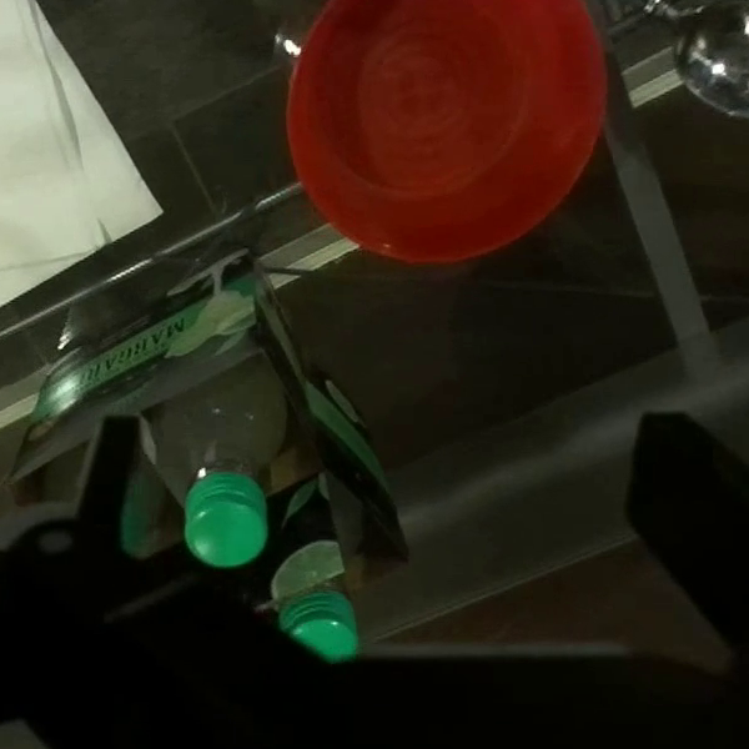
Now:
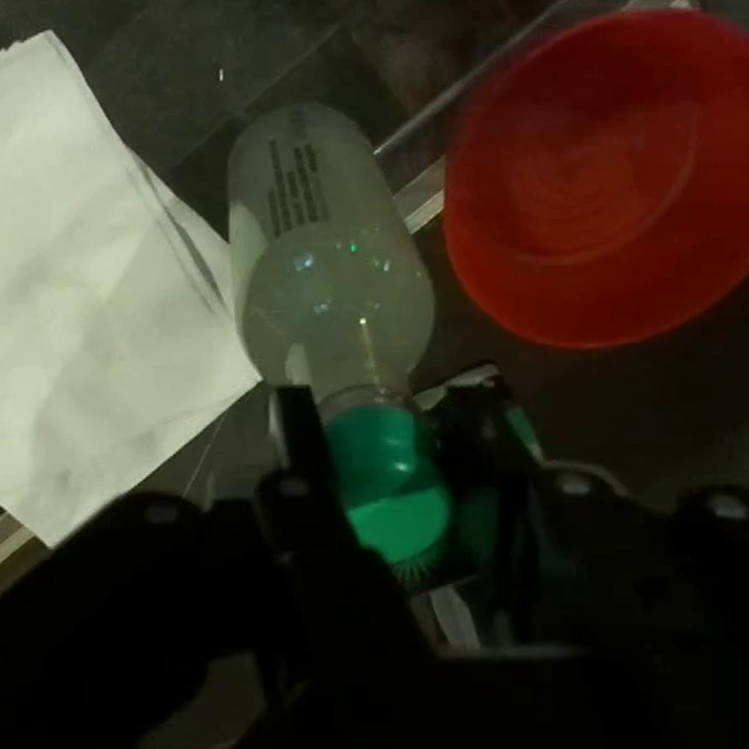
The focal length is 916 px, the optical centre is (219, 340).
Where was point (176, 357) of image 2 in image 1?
[24, 202]
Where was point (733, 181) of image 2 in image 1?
[546, 141]
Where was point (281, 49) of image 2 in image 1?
[218, 68]
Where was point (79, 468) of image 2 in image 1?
out of view
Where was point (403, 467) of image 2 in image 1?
moved
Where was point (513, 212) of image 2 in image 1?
[358, 135]
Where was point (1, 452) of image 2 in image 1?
out of view
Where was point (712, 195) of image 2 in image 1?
[528, 154]
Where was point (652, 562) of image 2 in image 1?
on the gripper
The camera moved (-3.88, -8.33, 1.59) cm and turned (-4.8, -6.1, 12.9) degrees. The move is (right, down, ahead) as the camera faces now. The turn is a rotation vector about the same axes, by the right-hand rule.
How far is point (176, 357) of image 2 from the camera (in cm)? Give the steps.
Match in image 1: (24, 202)
Lens distortion: small
With the camera's turn undone = (24, 202) rotated by (4.8, 6.1, -12.9) degrees = (87, 163)
Shift in y = 163 - 357 = -194 px
Pixels from centre = 163 - 340 = -177 px
Depth = (focal length * move down - pixels from centre * move ahead) / shift = (916 * (-8.33) - (-177) * 1.59) / (-194) = (-7630.28 - (-281.43)) / (-194) = -7348.85 / (-194) = 37.9 cm
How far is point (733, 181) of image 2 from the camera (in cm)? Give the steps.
Match in image 1: (546, 141)
Lens distortion: small
With the camera's turn undone = (546, 141) rotated by (4.8, 6.1, -12.9) degrees = (604, -36)
Shift in y = -36 - 181 = -217 px
Pixels from centre = -36 - 340 = -376 px
Depth = (focal length * move down - pixels from centre * move ahead) / shift = (916 * (-8.33) - (-376) * 1.59) / (-217) = (-7630.28 - (-597.84)) / (-217) = -7032.44 / (-217) = 32.4 cm
